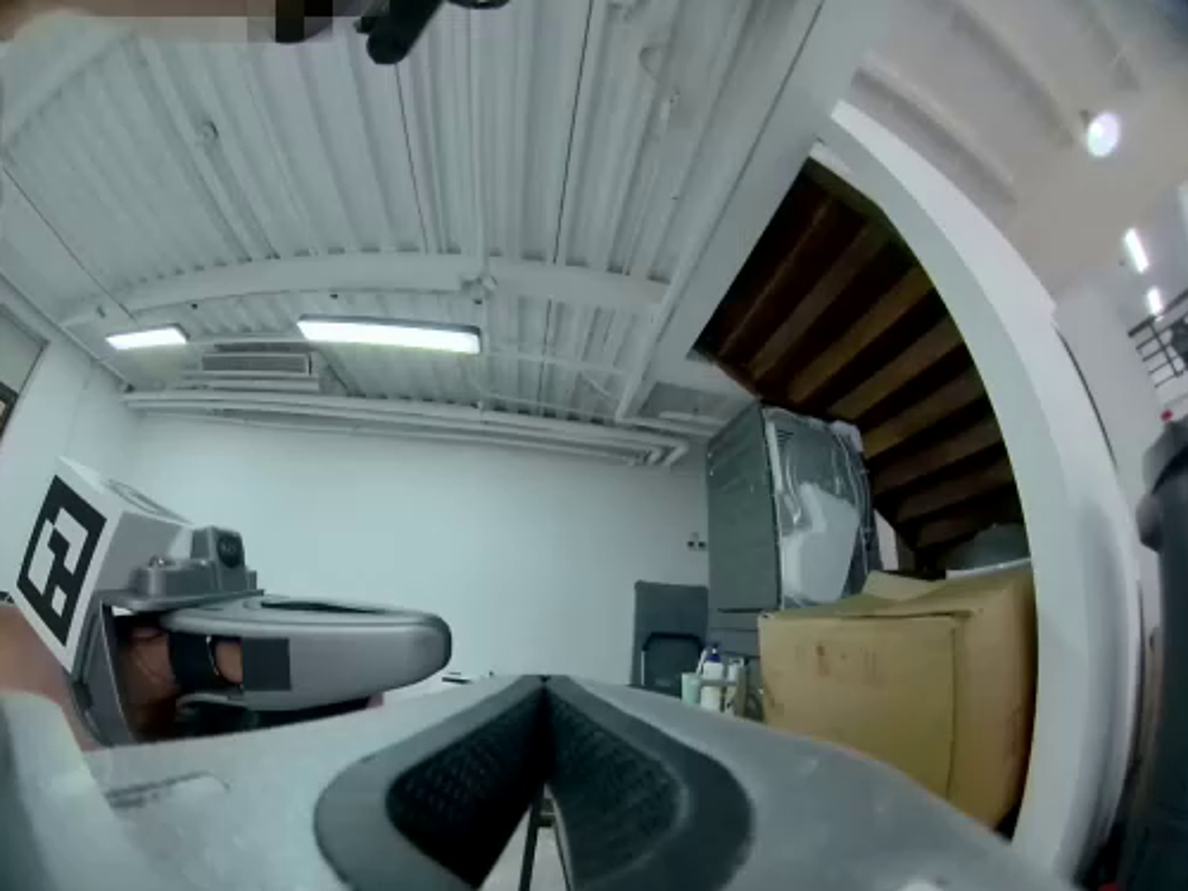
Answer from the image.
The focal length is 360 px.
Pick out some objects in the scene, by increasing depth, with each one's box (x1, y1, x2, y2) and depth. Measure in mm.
1. white bottle: [699, 644, 725, 710]; 881 mm
2. ceiling light: [299, 318, 480, 354]; 1949 mm
3. black chair: [630, 582, 708, 699]; 2771 mm

